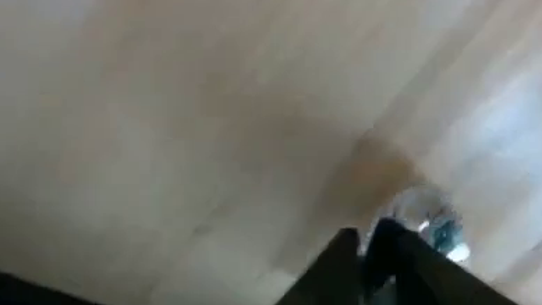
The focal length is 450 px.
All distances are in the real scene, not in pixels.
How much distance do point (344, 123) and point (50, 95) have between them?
5.3cm

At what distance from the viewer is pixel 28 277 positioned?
0.101 meters

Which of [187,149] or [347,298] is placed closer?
[347,298]

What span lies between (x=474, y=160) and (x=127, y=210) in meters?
0.076

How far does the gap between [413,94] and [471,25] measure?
17 millimetres

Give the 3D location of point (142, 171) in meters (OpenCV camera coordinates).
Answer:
(-0.024, 0.004, 0.092)

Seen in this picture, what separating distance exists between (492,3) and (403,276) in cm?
5.5

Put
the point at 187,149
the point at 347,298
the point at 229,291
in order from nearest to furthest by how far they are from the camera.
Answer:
1. the point at 347,298
2. the point at 187,149
3. the point at 229,291

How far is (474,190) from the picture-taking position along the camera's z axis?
103 mm

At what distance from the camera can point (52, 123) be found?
0.085 m

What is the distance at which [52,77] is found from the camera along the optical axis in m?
0.081

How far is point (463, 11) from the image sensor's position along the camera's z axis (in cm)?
8.1

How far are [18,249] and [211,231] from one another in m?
0.038

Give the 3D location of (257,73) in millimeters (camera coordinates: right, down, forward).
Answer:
(-2, -14, 83)

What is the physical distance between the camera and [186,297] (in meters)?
0.110

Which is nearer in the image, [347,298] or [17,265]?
[347,298]

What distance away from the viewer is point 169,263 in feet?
0.342

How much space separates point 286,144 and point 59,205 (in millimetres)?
46

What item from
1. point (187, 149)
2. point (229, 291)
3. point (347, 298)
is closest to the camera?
point (347, 298)

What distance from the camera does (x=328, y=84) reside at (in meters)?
0.086

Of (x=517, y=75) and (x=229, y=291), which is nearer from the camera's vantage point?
(x=517, y=75)

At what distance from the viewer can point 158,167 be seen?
0.091m

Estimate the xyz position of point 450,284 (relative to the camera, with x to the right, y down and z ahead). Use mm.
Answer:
(30, 22, 71)
